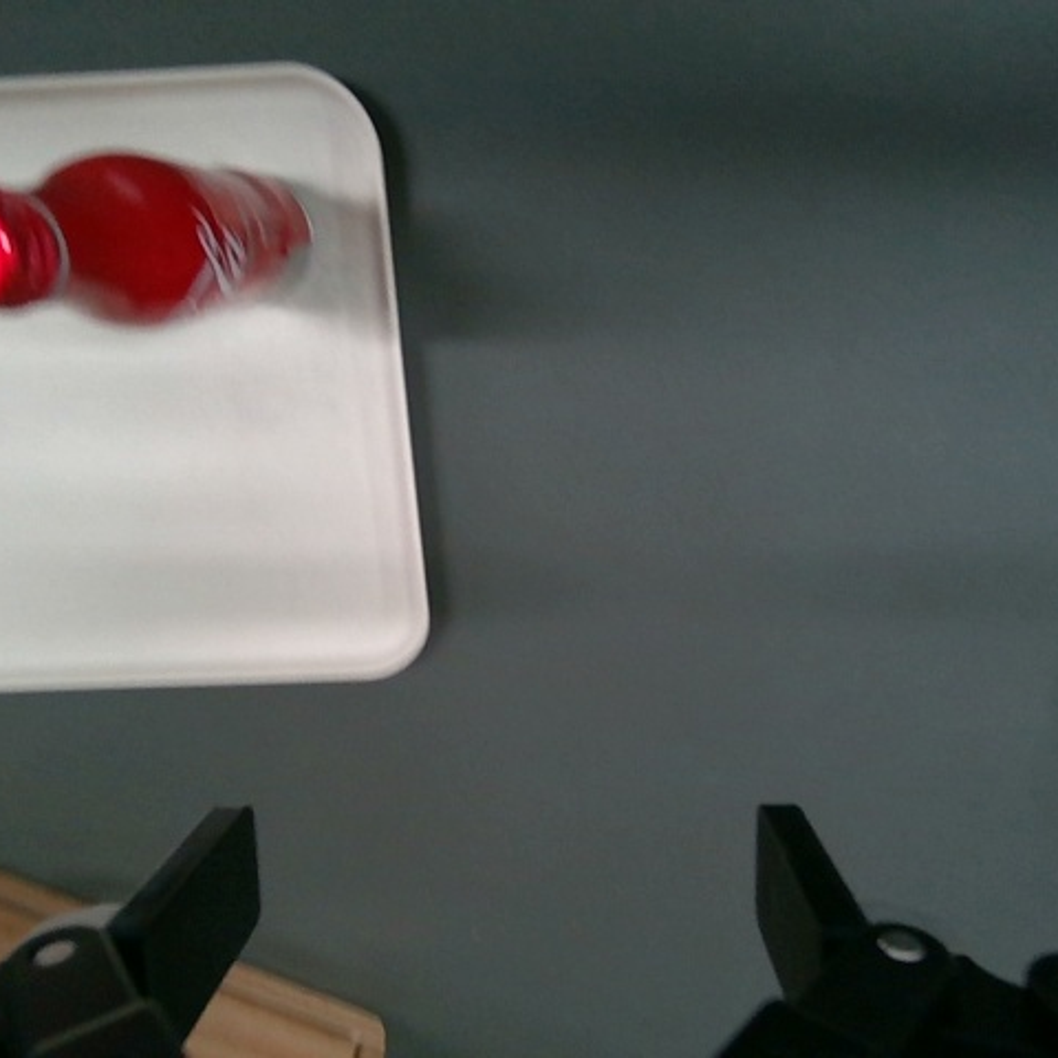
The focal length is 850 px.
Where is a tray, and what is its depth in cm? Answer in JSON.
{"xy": [82, 501], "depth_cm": 39.3}
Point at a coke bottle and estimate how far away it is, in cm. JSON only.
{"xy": [131, 236], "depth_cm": 21.6}
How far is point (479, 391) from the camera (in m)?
0.376
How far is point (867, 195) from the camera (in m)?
0.348
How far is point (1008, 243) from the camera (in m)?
0.354
